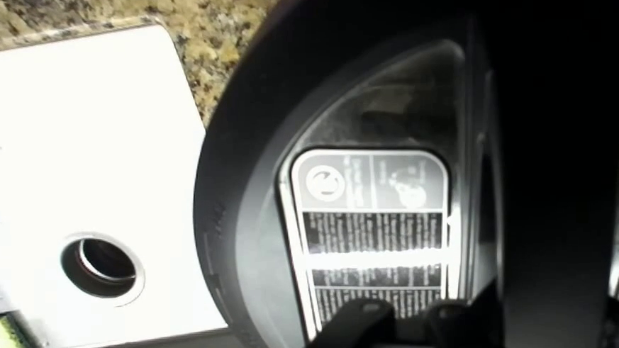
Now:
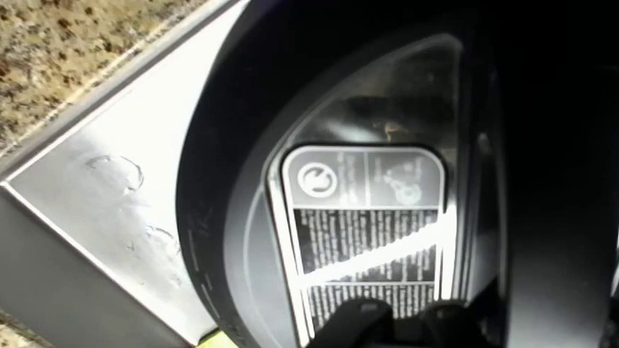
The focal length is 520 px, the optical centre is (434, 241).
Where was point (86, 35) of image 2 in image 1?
out of view
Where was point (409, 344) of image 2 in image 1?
on the gripper
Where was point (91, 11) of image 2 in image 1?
out of view
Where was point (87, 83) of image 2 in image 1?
out of view
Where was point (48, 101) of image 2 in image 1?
out of view
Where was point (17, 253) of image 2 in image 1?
out of view
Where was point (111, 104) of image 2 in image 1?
out of view
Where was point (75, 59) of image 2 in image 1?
out of view
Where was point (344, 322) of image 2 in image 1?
on the gripper
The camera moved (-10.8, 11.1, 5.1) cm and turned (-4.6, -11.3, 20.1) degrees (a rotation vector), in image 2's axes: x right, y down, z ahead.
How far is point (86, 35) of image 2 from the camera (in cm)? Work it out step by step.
Match in image 1: out of view, so can't triangulate
Depth ~ 40.7 cm
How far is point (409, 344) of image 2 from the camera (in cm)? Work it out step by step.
Match in image 1: it moves with the camera, so can't triangulate
Depth ~ 11.9 cm
